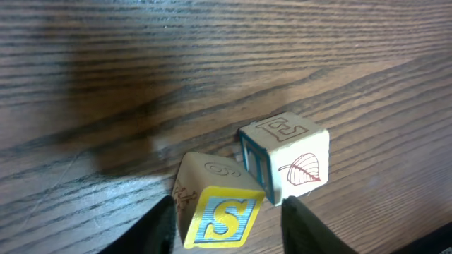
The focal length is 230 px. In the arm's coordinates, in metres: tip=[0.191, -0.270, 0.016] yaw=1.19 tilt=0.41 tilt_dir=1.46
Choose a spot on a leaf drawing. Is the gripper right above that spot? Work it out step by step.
Leaf drawing: pixel (304, 168)
Where the gripper would land: (224, 208)
Gap right in the picture ≈ 0.035 m
Gap up in the picture ≈ 0.014 m
Picture right, in the arm's axes = (cos(yaw), sin(yaw)) = (cos(1.19), sin(1.19)) = (0.372, 0.928)
Picture up, in the arm's axes = (-sin(yaw), cos(yaw)) = (-0.928, 0.372)
Move = gap right × picture right + gap up × picture up = 0.035 × (0.372, 0.928) + 0.014 × (-0.928, 0.372) = (0.000, 0.038) m
Target = tip + move = (0.191, -0.270) + (0.000, 0.038) = (0.191, -0.232) m
Distance to move = √(0.000² + 0.038²) = 0.038 m
Lined up (within 0.02 m)? 0.038 ≥ 0.02, so no
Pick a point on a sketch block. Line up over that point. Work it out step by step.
Sketch block: pixel (284, 141)
Where the gripper would land: (224, 208)
Gap right in the picture ≈ 0.027 m
Gap up in the picture ≈ 0.026 m
Picture right, in the arm's axes = (cos(yaw), sin(yaw)) = (cos(1.19), sin(1.19)) = (0.372, 0.928)
Picture up, in the arm's axes = (-sin(yaw), cos(yaw)) = (-0.928, 0.372)
Move = gap right × picture right + gap up × picture up = 0.027 × (0.372, 0.928) + 0.026 × (-0.928, 0.372) = (-0.014, 0.035) m
Target = tip + move = (0.191, -0.270) + (-0.014, 0.035) = (0.177, -0.235) m
Distance to move = √((-0.014)² + 0.035²) = 0.038 m
Lined up before moving (within 0.02 m)? 0.038 ≥ 0.02, so no
